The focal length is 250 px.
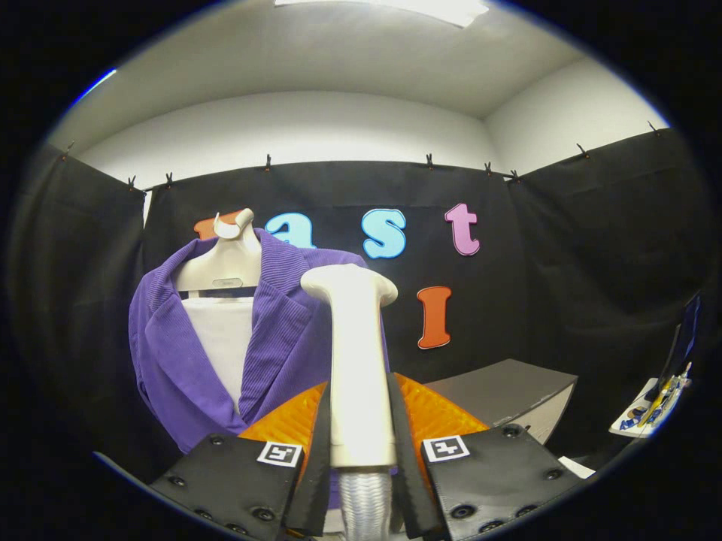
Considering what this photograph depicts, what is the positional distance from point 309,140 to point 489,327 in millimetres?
1752

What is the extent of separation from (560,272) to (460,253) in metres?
0.594

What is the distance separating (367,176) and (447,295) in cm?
75.0

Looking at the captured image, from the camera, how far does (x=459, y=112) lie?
1885 mm

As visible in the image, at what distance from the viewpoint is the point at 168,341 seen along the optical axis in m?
0.265

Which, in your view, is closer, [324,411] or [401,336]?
[324,411]

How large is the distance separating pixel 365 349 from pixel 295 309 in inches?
8.26

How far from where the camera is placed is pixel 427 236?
109.9 cm

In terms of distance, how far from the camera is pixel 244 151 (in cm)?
136.5

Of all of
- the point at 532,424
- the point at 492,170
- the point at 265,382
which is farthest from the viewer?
the point at 492,170

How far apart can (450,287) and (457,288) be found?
0.124ft

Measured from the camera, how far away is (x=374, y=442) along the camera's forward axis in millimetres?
78

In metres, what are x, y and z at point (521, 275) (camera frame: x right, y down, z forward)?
(0.881, 0.021, 1.148)

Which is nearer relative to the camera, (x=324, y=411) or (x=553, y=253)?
(x=324, y=411)

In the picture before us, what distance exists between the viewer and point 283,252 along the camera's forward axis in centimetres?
34.6

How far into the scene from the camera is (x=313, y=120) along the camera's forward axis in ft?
4.988

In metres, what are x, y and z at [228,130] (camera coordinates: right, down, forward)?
(-1.003, -1.235, 1.366)

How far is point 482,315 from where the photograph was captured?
108.6 cm

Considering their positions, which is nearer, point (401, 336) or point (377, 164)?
point (401, 336)

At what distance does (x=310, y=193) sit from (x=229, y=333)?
0.903 meters

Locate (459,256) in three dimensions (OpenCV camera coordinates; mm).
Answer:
(468, -79, 1110)

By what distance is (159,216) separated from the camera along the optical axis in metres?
0.920

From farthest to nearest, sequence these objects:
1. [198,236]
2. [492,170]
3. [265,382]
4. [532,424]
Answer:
[492,170]
[198,236]
[532,424]
[265,382]
